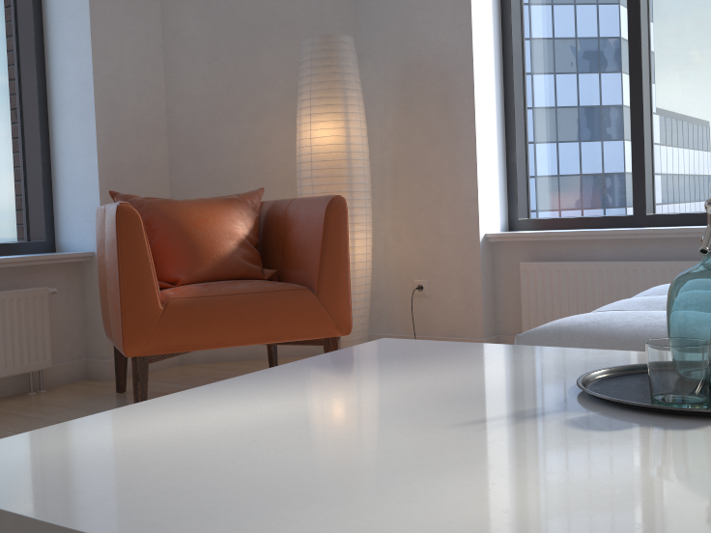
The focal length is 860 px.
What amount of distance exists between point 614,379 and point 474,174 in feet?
9.49

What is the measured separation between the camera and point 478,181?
4.11 m

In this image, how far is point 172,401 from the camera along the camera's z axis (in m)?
1.26

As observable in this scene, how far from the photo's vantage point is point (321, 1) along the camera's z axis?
437cm

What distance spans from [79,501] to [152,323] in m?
2.18

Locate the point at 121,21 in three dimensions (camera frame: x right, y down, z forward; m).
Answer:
(-1.11, -1.16, 4.00)

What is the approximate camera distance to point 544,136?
4.39m

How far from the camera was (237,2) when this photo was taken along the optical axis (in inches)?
169

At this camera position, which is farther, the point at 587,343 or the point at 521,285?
the point at 521,285

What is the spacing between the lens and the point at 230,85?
4299 mm

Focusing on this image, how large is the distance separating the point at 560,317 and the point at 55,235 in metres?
2.42

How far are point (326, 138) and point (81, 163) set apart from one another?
1.15m

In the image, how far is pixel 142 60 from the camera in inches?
162

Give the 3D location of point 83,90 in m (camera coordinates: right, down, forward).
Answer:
(-1.26, -0.82, 3.90)

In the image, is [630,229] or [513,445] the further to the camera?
[630,229]

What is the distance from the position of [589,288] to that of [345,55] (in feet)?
5.02

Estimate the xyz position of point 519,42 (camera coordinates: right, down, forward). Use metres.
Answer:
(0.83, -1.15, 4.39)

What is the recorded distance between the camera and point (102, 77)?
12.8ft

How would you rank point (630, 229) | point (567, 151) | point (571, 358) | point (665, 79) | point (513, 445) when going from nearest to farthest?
point (513, 445)
point (571, 358)
point (630, 229)
point (665, 79)
point (567, 151)

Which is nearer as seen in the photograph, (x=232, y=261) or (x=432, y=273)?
(x=232, y=261)

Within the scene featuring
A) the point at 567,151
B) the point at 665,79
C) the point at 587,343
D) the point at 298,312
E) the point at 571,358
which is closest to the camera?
the point at 571,358

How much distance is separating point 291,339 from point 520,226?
65.8 inches

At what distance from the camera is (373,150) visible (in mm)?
4411
